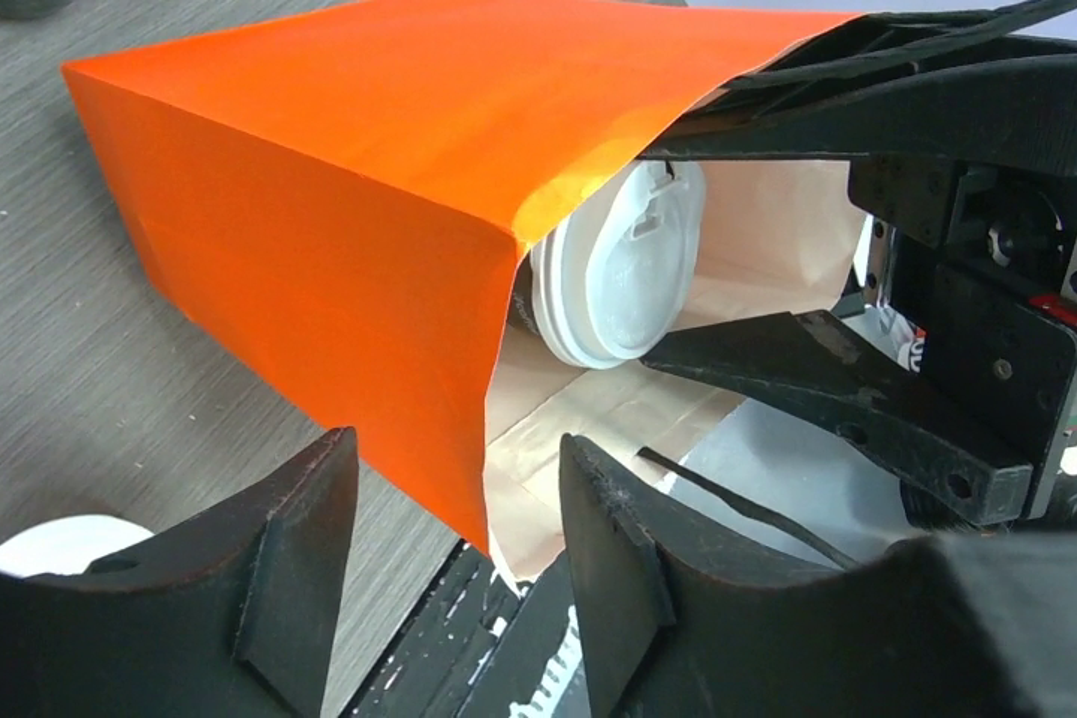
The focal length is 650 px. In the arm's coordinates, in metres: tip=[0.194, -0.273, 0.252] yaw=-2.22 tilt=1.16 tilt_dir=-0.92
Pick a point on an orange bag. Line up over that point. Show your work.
Orange bag: pixel (323, 220)
Going straight down, the gripper lands at: (230, 473)
Offset right in the picture: about -0.026 m, ignoring height (the point only appears right of the landing spot because of the viewpoint)
Offset up in the picture: about 0.057 m
Picture right, in the arm's axes = (cos(yaw), sin(yaw)) = (cos(-2.22), sin(-2.22)) = (-0.605, -0.797)
Picture up, in the arm's axes = (-sin(yaw), cos(yaw)) = (0.797, -0.605)
Move = offset right * picture right + offset up * picture up = -0.026 * (-0.605, -0.797) + 0.057 * (0.797, -0.605) = (0.061, -0.014) m
New position = tip + move = (0.194, -0.273) + (0.061, -0.014) = (0.255, -0.287) m
Length of the move = sqrt(0.061^2 + (-0.014)^2) = 0.063 m
Already lined up (within 0.02 m)? 0.063 >= 0.02, so no
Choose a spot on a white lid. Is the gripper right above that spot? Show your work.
White lid: pixel (614, 261)
Going straight down, the gripper lands at: (230, 473)
Offset right in the picture: about 0.072 m
Offset up in the picture: about 0.064 m
Picture right, in the arm's axes = (cos(yaw), sin(yaw)) = (cos(-2.22), sin(-2.22)) = (-0.605, -0.797)
Picture up, in the arm's axes = (-sin(yaw), cos(yaw)) = (0.797, -0.605)
Move = offset right * picture right + offset up * picture up = 0.072 * (-0.605, -0.797) + 0.064 * (0.797, -0.605) = (0.007, -0.096) m
New position = tip + move = (0.194, -0.273) + (0.007, -0.096) = (0.201, -0.369) m
Length of the move = sqrt(0.007^2 + (-0.096)^2) = 0.096 m
Lined up (within 0.02 m)? 0.096 >= 0.02, so no
